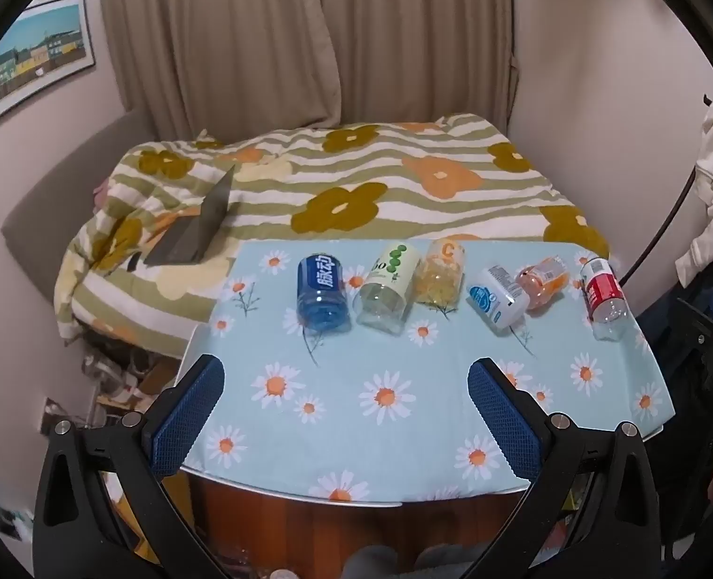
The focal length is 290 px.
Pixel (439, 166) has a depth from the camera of 997 mm.
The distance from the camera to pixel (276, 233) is 819 mm.
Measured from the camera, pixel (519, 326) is 367 mm away.
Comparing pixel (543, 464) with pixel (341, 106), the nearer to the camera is pixel (543, 464).
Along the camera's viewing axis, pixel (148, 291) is 709 mm out.
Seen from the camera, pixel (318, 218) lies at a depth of 846 mm.
